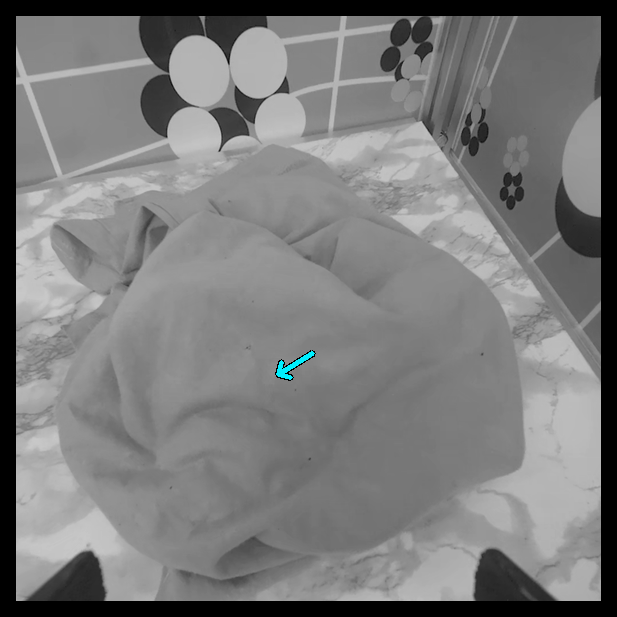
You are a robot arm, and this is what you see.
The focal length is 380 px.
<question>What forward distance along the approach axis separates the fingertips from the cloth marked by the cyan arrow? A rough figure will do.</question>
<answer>10 cm</answer>
